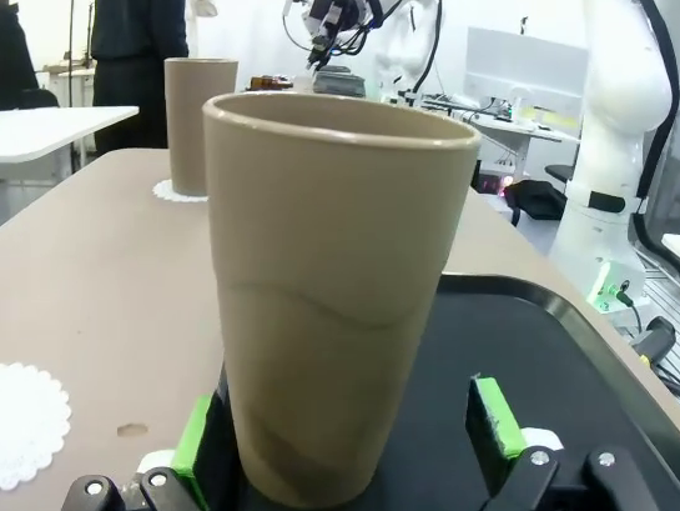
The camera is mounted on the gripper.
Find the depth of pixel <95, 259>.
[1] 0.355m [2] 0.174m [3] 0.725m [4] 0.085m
1
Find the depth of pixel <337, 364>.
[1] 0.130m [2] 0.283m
1
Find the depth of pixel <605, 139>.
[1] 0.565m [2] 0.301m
1
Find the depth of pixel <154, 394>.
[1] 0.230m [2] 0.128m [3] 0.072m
1
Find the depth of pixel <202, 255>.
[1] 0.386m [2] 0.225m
1
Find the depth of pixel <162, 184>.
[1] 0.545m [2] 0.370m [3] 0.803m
1
